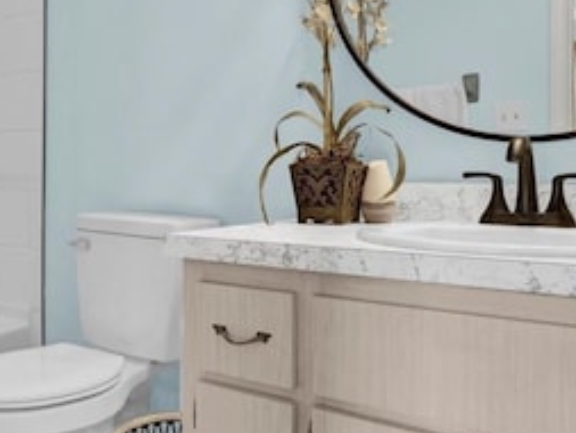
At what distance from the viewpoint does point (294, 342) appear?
1130 mm

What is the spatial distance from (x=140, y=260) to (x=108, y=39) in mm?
715

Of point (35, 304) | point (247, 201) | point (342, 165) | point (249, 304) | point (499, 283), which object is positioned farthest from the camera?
point (35, 304)

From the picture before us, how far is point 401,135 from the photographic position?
1593 mm

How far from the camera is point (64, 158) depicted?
7.15 ft

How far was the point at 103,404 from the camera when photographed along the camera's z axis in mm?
1606

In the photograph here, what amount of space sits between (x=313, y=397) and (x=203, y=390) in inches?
8.6

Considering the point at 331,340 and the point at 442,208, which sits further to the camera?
the point at 442,208

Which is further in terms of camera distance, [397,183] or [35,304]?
[35,304]

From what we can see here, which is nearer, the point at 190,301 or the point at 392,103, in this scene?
the point at 190,301

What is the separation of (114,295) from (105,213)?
296mm

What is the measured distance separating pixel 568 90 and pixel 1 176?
181 centimetres

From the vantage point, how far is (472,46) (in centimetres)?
150

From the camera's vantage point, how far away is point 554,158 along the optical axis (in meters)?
1.43

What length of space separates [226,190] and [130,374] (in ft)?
1.77

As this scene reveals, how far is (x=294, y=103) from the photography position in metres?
1.72

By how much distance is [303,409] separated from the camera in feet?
3.70

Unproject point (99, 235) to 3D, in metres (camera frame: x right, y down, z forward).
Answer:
(-0.52, 0.05, 1.87)

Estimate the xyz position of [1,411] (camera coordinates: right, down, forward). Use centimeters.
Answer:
(-61, 41, 144)

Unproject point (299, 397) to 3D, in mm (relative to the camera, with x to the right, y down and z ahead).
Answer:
(12, 286, 1133)

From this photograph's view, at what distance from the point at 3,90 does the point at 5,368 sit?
111 centimetres

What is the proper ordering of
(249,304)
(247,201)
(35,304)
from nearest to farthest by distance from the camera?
(249,304)
(247,201)
(35,304)

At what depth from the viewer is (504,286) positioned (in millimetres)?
938
